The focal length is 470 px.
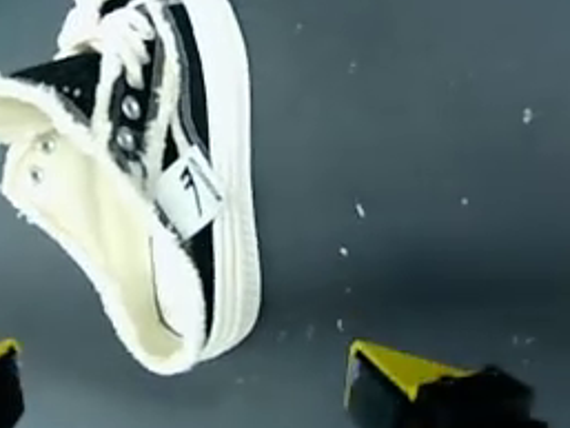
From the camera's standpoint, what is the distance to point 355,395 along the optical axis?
10.4 cm

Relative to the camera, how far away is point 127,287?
9.97 inches

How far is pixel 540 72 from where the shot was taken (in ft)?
0.631

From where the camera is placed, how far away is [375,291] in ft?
0.765

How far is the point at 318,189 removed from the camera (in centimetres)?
24.8

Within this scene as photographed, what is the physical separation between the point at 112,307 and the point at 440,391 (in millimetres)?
214

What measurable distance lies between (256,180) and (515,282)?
5.98 inches

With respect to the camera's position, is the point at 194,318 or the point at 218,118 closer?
the point at 194,318

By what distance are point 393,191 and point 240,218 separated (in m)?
0.084

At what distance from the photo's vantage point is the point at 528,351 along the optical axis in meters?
0.197

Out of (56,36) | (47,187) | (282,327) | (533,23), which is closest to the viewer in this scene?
(533,23)

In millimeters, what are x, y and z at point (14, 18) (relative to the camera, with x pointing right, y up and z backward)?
(-277, 206, -396)

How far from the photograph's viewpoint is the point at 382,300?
231 millimetres

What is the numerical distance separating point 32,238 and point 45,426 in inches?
7.26

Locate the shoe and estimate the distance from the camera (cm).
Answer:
(140, 160), 20.2 cm

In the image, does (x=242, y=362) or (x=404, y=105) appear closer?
(x=404, y=105)

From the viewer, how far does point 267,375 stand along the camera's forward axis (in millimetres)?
261

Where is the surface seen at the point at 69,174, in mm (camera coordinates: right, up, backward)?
(-119, 21, -239)
